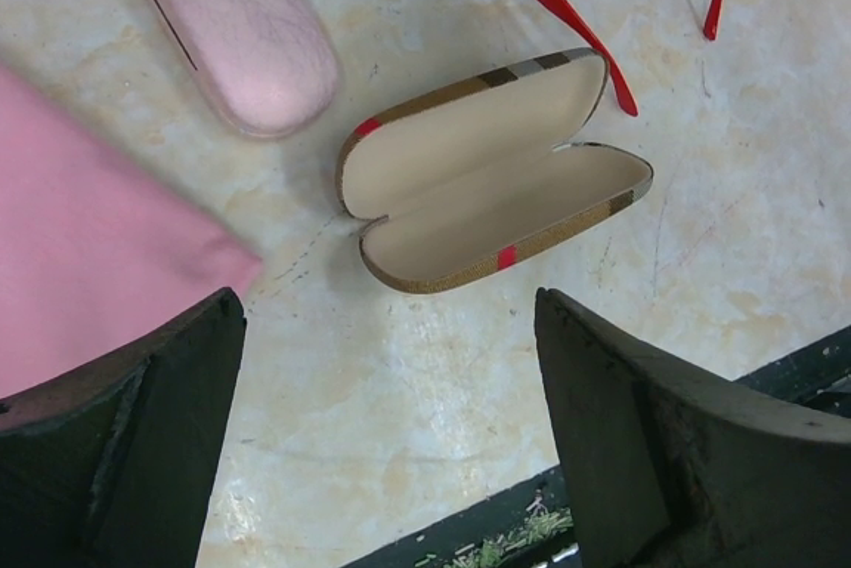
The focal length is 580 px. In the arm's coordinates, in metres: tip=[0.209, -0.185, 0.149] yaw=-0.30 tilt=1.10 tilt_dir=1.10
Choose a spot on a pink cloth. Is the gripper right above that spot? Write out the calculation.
Pink cloth: pixel (50, 255)
Going straight down, the gripper lands at: (301, 325)
Error right in the image ≈ -0.104 m
Error up in the image ≈ 0.024 m
Image right, in the arm's axes = (cos(yaw), sin(yaw)) = (cos(-0.30), sin(-0.30)) = (0.955, -0.296)
Image up, in the arm's axes = (-sin(yaw), cos(yaw)) = (0.296, 0.955)
Move = error right * image right + error up * image up = -0.104 * (0.955, -0.296) + 0.024 * (0.296, 0.955) = (-0.092, 0.054) m
Goal = tip + move = (0.209, -0.185) + (-0.092, 0.054) = (0.117, -0.131) m
Length of the move = sqrt((-0.092)^2 + 0.054^2) = 0.107 m
Lined up (within 0.02 m)? 0.107 >= 0.02, so no
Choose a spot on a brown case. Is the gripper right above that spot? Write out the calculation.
Brown case: pixel (469, 181)
Going straight down, the gripper lands at: (301, 325)
Error right in the image ≈ 0.089 m
Error up in the image ≈ 0.079 m
Image right, in the arm's axes = (cos(yaw), sin(yaw)) = (cos(-0.30), sin(-0.30)) = (0.955, -0.296)
Image up, in the arm's axes = (-sin(yaw), cos(yaw)) = (0.296, 0.955)
Move = error right * image right + error up * image up = 0.089 * (0.955, -0.296) + 0.079 * (0.296, 0.955) = (0.108, 0.049) m
Goal = tip + move = (0.209, -0.185) + (0.108, 0.049) = (0.317, -0.136) m
Length of the move = sqrt(0.108^2 + 0.049^2) = 0.119 m
Lined up (within 0.02 m)? 0.119 >= 0.02, so no
